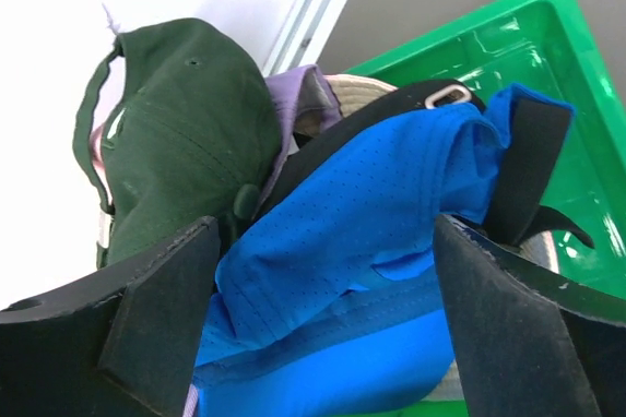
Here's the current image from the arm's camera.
the green tray @ (530, 38) L-R distance from jaws - Right by 12.9cm
the green tray @ (530, 38) along-axis offset from the jaw tips - 15.5cm
